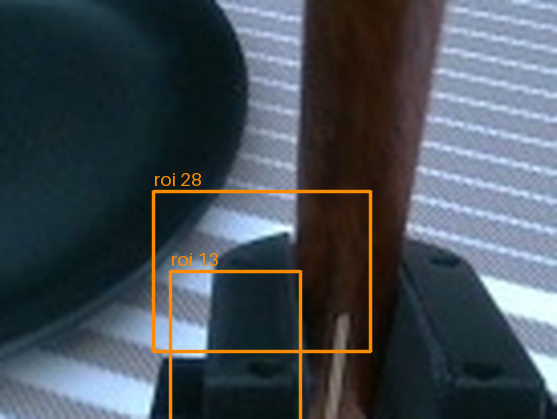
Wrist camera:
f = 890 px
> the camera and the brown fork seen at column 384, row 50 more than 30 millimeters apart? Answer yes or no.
yes
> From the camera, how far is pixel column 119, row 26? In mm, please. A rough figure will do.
326
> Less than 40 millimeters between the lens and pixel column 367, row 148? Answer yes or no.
no
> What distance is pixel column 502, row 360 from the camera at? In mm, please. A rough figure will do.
77
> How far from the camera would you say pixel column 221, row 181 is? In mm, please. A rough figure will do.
259
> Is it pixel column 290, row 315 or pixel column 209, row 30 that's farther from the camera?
pixel column 209, row 30
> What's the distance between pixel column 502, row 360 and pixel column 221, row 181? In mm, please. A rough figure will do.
187
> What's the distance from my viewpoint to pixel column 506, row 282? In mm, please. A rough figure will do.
270
